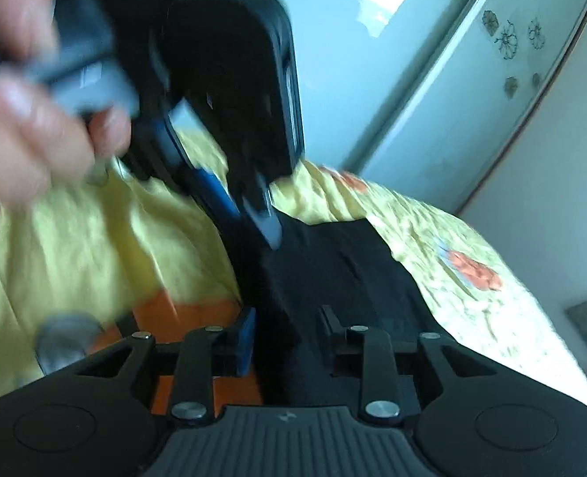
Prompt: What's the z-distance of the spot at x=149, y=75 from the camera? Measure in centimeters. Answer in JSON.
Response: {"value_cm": 11.2}

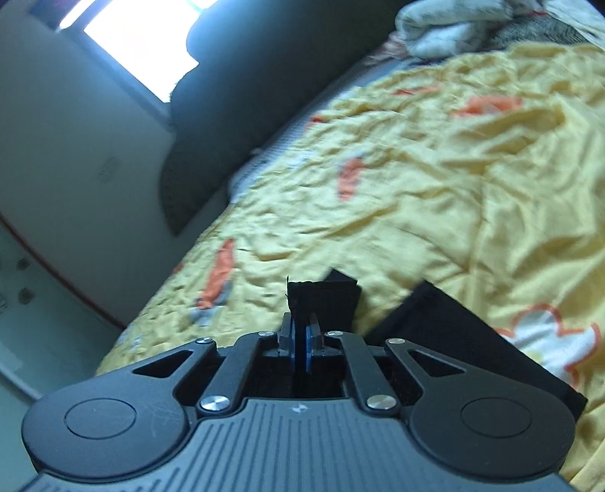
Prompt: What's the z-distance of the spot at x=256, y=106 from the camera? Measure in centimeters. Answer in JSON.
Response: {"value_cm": 122.4}

